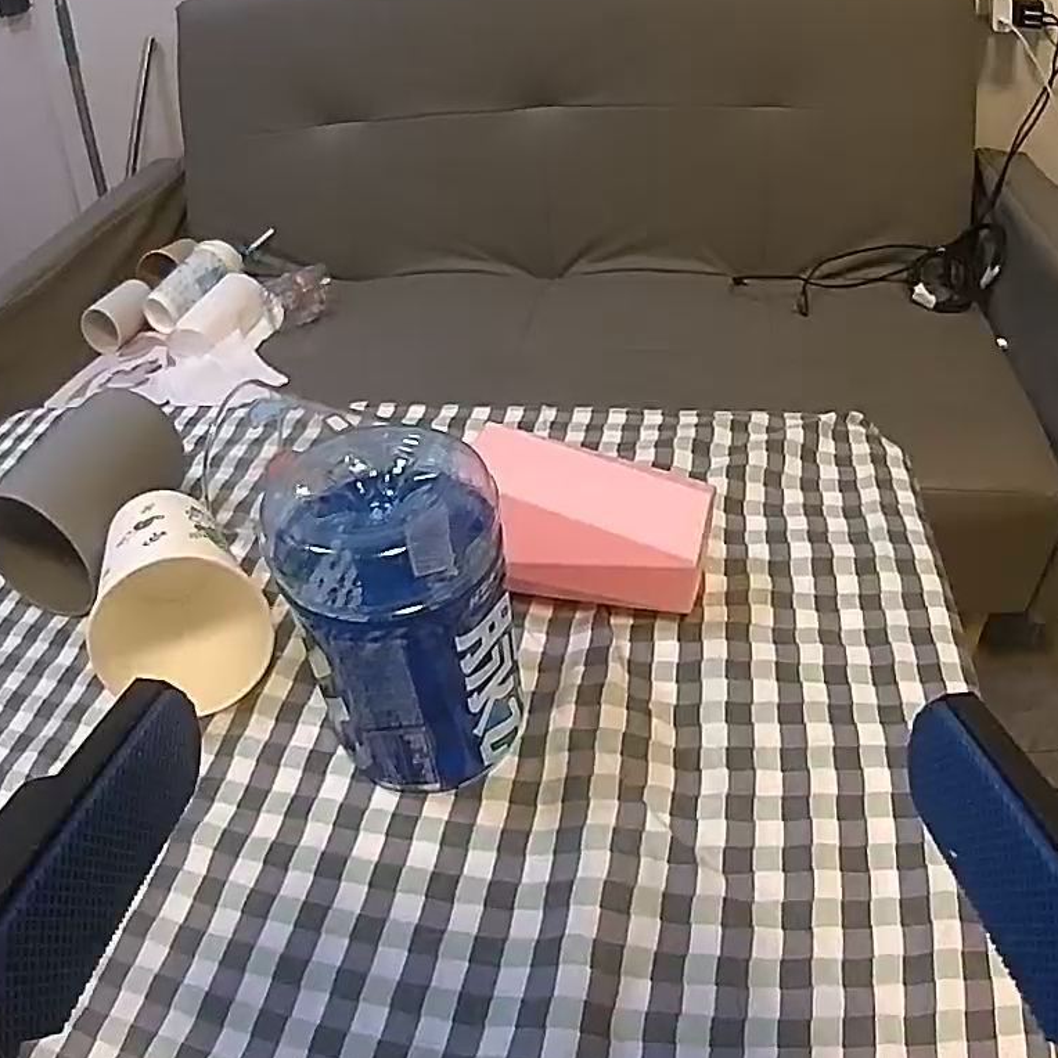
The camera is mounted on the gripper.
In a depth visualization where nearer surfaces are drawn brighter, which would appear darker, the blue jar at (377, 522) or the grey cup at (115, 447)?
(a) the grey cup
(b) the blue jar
a
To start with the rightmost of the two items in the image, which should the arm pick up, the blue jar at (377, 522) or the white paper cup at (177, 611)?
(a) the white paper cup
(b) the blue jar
b
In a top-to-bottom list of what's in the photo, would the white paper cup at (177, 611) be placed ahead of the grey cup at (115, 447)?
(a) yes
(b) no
b
